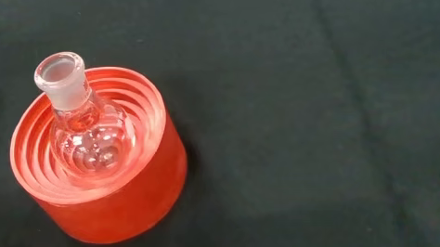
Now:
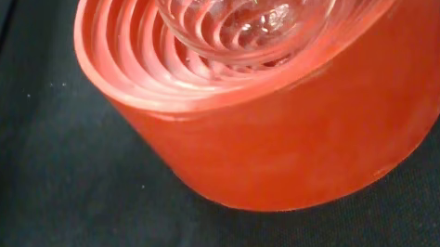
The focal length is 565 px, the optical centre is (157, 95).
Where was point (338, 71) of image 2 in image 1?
[126, 190]
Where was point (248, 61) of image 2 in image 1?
[94, 177]
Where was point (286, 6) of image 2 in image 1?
[111, 153]
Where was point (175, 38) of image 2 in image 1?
[61, 158]
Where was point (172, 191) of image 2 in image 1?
[55, 233]
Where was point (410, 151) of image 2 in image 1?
[162, 216]
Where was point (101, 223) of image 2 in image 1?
out of view
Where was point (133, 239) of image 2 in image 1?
out of view
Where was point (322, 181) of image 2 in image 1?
[123, 230]
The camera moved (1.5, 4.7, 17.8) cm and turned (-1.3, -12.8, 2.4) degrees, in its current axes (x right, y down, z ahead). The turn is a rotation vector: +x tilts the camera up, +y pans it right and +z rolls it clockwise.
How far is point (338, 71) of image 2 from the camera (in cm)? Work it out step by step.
Match in image 1: (126, 190)
Lens distortion: small
With the camera's turn undone = (126, 190) rotated by (1.3, 12.8, -2.4) degrees = (257, 177)
Shift in y = 177 - 71 = 106 px
Pixels from centre = 177 - 95 = 82 px
Depth = (focal length * move down - pixels from centre * move ahead) / shift = (565 * 4.7 - 82 * 17.8) / 106 = (2655.5 - 1459.6) / 106 = 1195.9 / 106 = 11.3 cm
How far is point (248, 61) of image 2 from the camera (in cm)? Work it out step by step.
Match in image 1: (94, 177)
Lens distortion: small
With the camera's turn undone = (94, 177) rotated by (1.3, 12.8, -2.4) degrees = (224, 164)
Shift in y = 164 - 61 = 103 px
Pixels from centre = 164 - 95 = 69 px
Depth = (focal length * move down - pixels from centre * move ahead) / shift = (565 * 4.7 - 69 * 17.8) / 103 = (2655.5 - 1228.2) / 103 = 1427.3 / 103 = 13.9 cm
